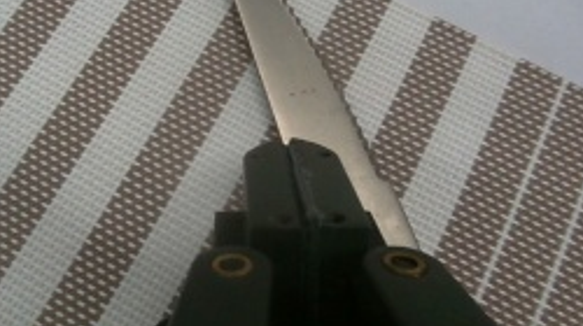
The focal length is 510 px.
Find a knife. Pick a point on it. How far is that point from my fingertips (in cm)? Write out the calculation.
Where the fingertips would meet: pixel (279, 182), depth ≈ 11.2 cm
Knife: pixel (294, 73), depth ≈ 9.7 cm
Forward = object depth - fingertip depth = 9.7 - 11.2 = -1.5 cm
Right of the fingertips ≈ 0.2 cm
Down from the fingertips ≈ -2.2 cm
Distance = sqrt(forward^2 + right^2 + down^2) = sqrt((-1.5)^2 + 0.2^2 + (-2.2)^2) = 2.7 cm
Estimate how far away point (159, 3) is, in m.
0.122
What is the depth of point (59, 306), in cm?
10.4
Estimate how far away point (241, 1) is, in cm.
11.2
